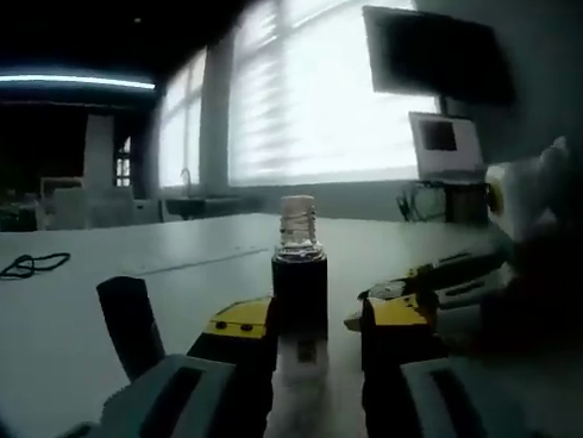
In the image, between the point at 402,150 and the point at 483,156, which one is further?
the point at 402,150

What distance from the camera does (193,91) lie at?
2.563 metres

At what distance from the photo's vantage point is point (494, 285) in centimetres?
12.5

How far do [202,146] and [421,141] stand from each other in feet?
7.262

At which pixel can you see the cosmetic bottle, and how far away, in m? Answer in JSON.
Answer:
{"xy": [299, 274], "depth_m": 0.122}

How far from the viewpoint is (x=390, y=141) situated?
1.112 m

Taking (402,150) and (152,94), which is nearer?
(402,150)

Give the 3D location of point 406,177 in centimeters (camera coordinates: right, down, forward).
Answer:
(53.3, -18.5, 108.6)

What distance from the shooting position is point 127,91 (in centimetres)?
296.6

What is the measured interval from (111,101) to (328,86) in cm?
370.5

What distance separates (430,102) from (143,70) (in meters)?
3.693

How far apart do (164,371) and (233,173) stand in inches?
82.81

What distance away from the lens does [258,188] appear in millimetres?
1867

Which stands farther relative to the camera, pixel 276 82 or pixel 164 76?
pixel 164 76

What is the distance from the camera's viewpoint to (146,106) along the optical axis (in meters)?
3.756

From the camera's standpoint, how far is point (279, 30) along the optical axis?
4.988 ft

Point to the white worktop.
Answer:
(25,333)

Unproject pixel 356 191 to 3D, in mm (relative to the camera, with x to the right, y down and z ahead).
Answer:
(337, -144, 1289)

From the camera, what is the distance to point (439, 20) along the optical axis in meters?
0.617
